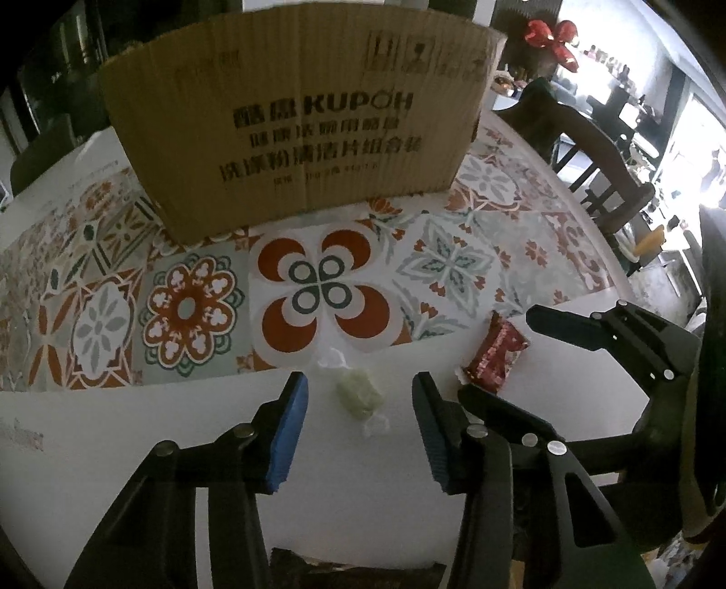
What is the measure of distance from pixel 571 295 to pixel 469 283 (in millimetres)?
103

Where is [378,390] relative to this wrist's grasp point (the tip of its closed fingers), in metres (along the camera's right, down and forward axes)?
(0.010, 0.009, 0.013)

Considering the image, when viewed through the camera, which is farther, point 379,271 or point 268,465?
point 379,271

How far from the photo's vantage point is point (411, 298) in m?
0.17

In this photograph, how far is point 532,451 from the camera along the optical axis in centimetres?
6.7

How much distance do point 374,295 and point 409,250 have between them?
4.4 cm

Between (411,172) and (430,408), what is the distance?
0.17 m

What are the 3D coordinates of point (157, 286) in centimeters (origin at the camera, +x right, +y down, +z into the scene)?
(-14.5, -1.6, 16.1)

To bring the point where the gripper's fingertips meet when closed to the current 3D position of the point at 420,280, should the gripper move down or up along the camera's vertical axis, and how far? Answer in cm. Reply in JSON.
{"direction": "up", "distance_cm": 5.3}

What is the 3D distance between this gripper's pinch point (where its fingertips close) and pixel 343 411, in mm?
21

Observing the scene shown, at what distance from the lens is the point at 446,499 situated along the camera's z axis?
118 mm

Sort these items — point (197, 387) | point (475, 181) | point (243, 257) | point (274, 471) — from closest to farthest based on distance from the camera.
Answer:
1. point (274, 471)
2. point (197, 387)
3. point (243, 257)
4. point (475, 181)

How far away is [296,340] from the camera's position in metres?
0.15

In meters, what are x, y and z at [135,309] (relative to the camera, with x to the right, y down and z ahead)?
(-0.159, 0.001, 0.152)

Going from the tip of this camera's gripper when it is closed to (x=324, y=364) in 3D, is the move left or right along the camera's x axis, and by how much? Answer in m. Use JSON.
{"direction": "left", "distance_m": 0.019}

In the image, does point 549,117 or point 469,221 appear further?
point 549,117

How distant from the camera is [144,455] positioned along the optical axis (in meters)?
0.11

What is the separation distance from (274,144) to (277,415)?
13.8cm

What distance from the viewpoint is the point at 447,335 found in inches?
6.33

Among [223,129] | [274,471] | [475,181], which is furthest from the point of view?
[475,181]

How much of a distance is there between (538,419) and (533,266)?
0.478ft

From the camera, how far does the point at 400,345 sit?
156 millimetres

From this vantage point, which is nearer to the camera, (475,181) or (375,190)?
(375,190)

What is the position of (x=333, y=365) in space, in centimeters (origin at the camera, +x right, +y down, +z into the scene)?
(-1.4, 3.1, 14.8)

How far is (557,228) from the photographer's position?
0.22 metres

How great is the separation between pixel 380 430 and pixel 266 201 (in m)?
0.16

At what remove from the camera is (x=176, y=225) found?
0.15 m
